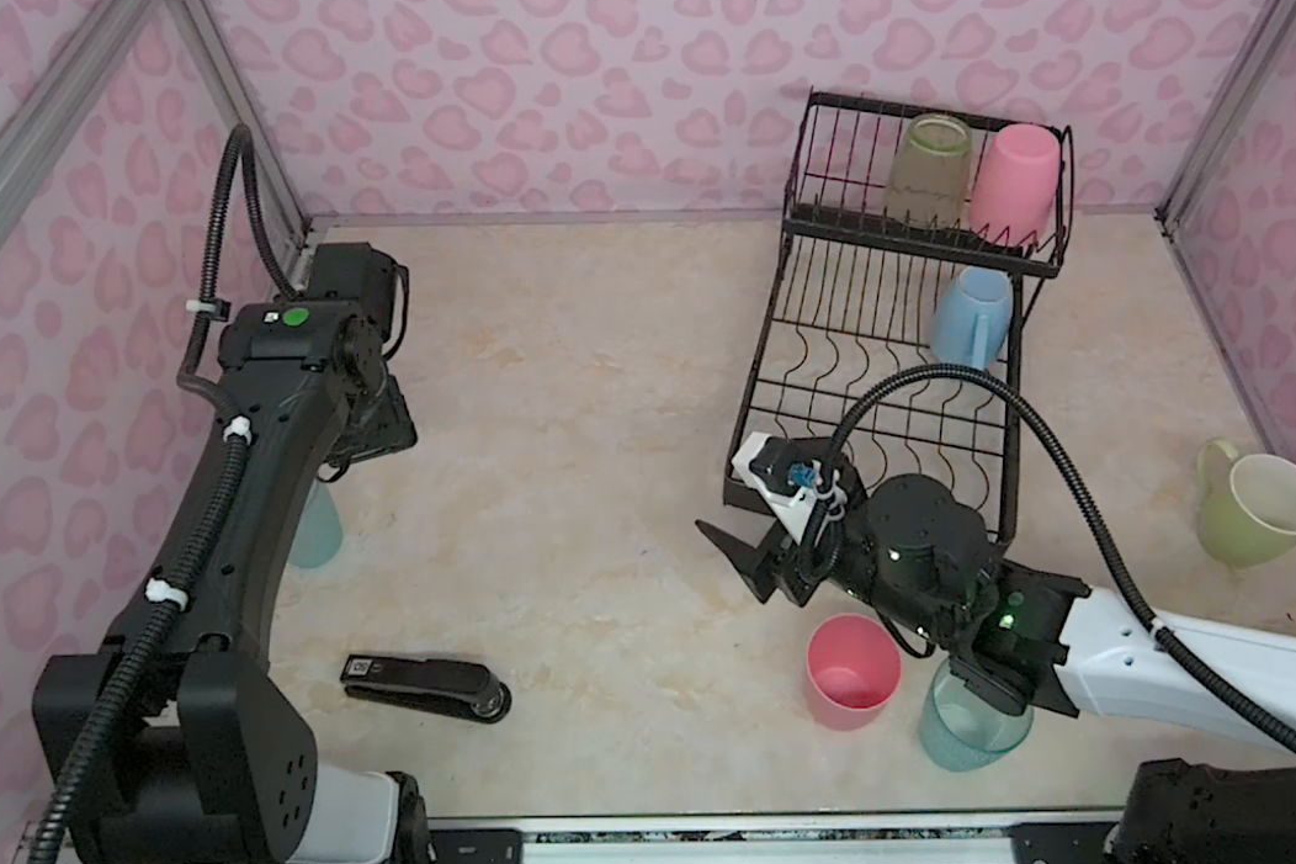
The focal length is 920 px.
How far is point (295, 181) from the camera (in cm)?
121.4
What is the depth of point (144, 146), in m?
0.953
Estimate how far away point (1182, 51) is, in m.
1.080
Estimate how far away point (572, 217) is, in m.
1.253
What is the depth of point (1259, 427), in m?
1.070
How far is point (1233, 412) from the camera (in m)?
1.042
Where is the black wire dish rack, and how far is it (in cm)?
(1066, 148), 87.0 cm
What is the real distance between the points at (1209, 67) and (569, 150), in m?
0.781
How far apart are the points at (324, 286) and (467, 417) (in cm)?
42.0
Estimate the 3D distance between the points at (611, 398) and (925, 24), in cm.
56.0
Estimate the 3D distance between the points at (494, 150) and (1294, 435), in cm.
100.7
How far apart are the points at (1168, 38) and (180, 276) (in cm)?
115.2
